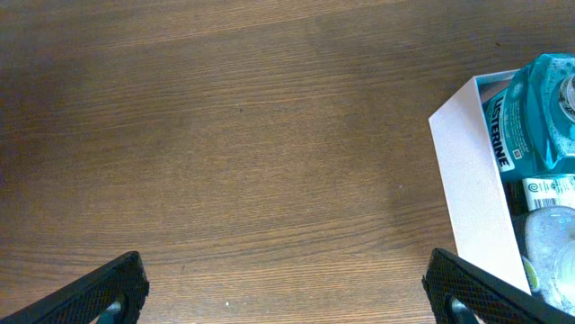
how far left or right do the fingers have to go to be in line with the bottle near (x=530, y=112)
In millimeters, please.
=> right by 152 millimeters
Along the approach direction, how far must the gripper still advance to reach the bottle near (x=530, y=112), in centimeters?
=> about 10.5 centimeters
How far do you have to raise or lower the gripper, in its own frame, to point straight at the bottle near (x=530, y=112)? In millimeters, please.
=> up by 21 millimeters
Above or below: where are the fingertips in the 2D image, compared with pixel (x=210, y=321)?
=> above
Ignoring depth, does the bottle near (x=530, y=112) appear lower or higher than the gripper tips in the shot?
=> higher
